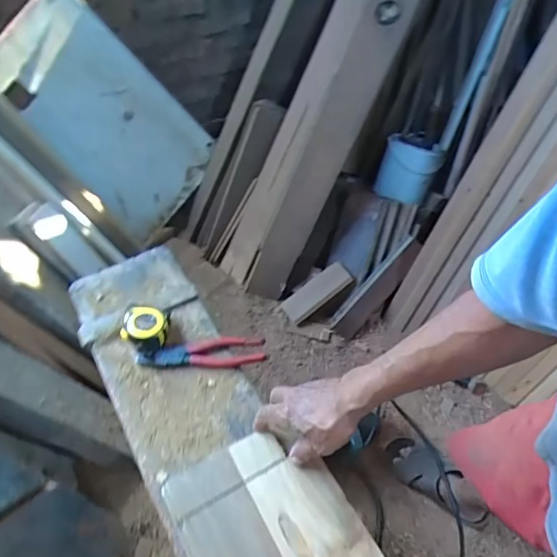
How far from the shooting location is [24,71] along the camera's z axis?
110.1cm

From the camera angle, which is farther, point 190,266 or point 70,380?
point 190,266

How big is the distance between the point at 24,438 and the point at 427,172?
128.2 centimetres

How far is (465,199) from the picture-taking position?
1227 mm

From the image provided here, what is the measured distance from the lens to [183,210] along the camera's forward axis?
1605 mm

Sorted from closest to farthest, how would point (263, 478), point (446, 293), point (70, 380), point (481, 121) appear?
1. point (263, 478)
2. point (70, 380)
3. point (446, 293)
4. point (481, 121)

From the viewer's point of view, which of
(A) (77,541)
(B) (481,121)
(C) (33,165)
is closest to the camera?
(A) (77,541)

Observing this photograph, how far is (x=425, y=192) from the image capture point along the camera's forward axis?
1.502 m

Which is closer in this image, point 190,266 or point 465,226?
point 465,226

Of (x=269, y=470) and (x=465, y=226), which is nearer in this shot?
(x=269, y=470)

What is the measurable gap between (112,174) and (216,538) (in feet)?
3.511

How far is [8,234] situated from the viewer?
1.046 metres

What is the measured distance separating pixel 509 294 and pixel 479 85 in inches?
51.88

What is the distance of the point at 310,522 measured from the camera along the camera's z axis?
55.1 centimetres

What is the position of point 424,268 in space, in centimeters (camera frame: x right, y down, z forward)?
(41.2, -2.8, 134.8)

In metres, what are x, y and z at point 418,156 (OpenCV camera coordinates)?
(0.427, -0.374, 1.454)

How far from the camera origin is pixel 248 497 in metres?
0.572

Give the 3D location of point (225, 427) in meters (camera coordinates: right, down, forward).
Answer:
(-0.074, 0.207, 0.661)

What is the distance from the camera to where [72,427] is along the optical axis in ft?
3.170

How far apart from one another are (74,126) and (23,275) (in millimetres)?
438

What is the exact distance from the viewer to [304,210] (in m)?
1.621

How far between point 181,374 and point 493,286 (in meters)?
0.476

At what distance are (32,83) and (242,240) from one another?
2.376 feet
